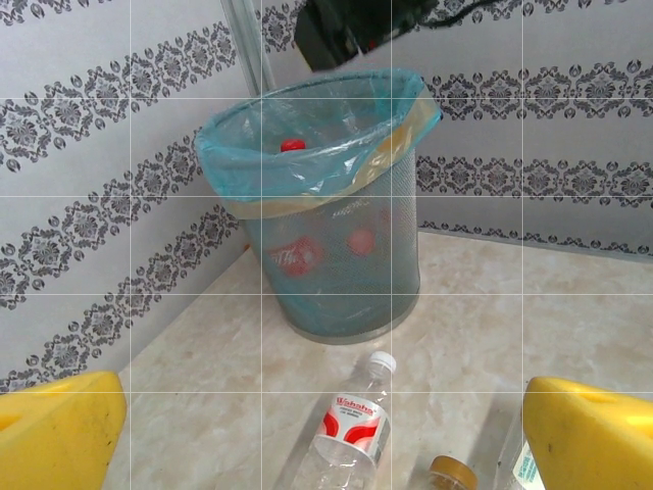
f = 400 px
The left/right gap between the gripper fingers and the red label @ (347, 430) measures 2.4cm to the right.
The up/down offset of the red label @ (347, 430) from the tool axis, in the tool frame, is 24.5cm down.
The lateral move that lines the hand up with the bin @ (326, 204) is 0.4cm to the right.
